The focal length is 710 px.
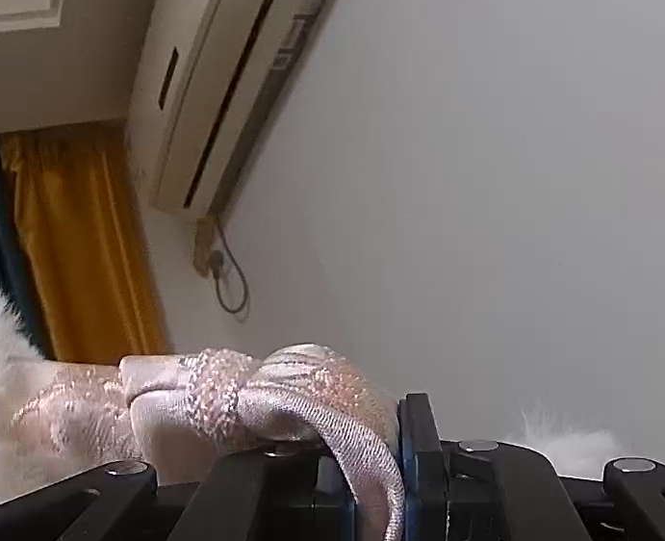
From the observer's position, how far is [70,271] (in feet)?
6.160

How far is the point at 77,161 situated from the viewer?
1979 millimetres

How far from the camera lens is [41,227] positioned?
187.7cm

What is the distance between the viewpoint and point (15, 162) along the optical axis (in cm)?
189.1

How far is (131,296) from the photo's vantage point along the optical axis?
1915mm
